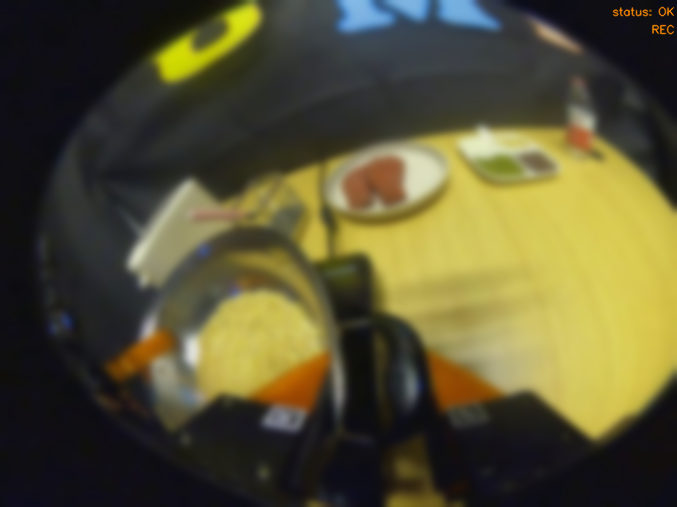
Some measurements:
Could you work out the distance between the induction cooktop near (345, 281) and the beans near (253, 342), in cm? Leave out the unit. 11.3
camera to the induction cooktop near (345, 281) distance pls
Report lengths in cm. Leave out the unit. 20.1
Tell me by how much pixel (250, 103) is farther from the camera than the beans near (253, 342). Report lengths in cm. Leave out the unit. 16.5
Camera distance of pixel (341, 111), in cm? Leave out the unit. 39.1
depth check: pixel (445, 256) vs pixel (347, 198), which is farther pixel (347, 198)
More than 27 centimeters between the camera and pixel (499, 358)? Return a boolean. false
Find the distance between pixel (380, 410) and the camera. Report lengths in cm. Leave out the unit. 11.3
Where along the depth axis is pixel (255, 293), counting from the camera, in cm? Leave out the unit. 22.6
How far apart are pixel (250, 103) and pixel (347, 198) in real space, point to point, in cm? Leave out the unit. 34.3
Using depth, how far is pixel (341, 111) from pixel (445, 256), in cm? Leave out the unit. 39.7
